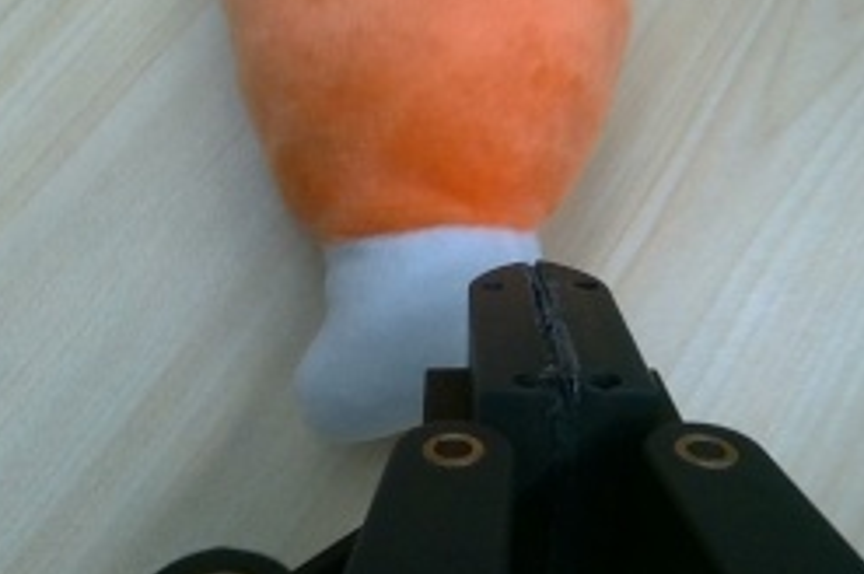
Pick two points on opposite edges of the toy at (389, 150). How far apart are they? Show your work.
True size ≈ 5.8 cm
Endpoints: (264, 150), (589, 150)
Apparent size = 589 - 264 = 325 px
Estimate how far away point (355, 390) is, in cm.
11.2
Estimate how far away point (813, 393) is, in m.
0.164
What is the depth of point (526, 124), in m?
0.124
